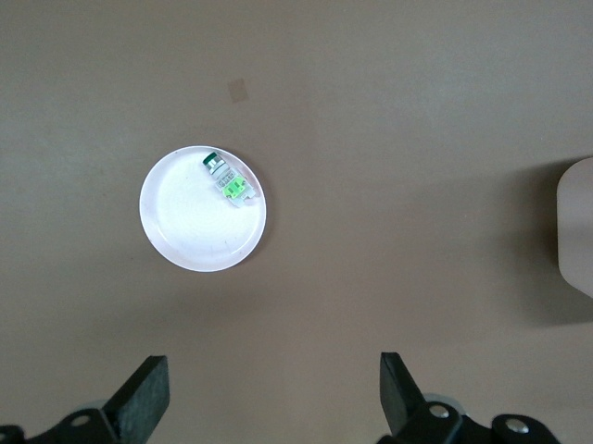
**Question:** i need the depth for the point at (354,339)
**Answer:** 572 mm.

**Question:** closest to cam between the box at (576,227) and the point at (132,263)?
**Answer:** The box at (576,227).

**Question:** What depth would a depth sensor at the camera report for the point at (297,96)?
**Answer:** 509 mm.

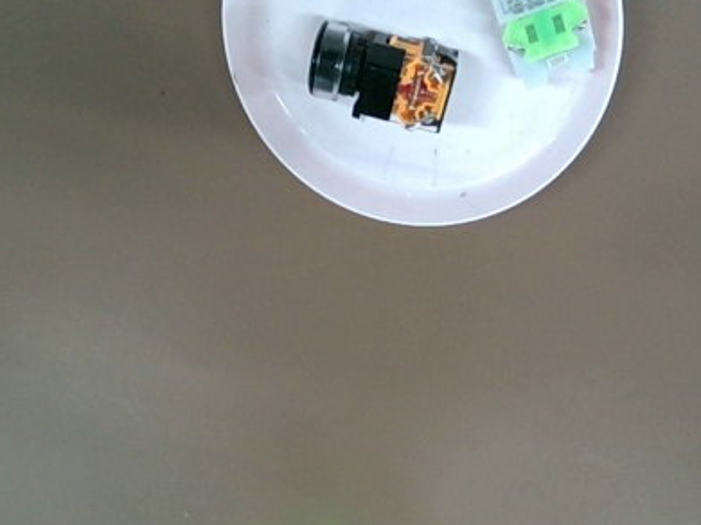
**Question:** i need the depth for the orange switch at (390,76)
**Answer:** 327 mm.

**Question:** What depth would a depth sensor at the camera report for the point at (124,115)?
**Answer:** 403 mm.

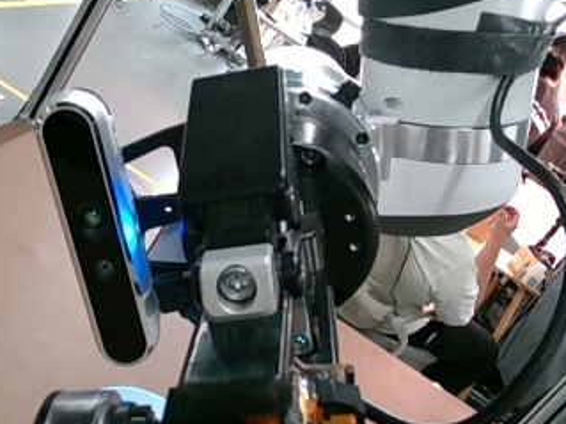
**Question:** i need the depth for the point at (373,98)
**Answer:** 416 mm.

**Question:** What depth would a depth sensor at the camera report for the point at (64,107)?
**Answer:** 206 mm.

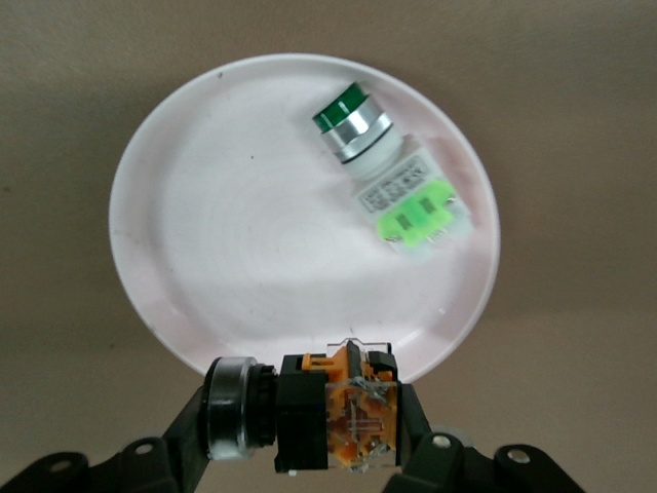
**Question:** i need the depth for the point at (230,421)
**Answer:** 131 mm.

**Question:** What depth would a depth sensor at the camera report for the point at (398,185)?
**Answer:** 162 mm.

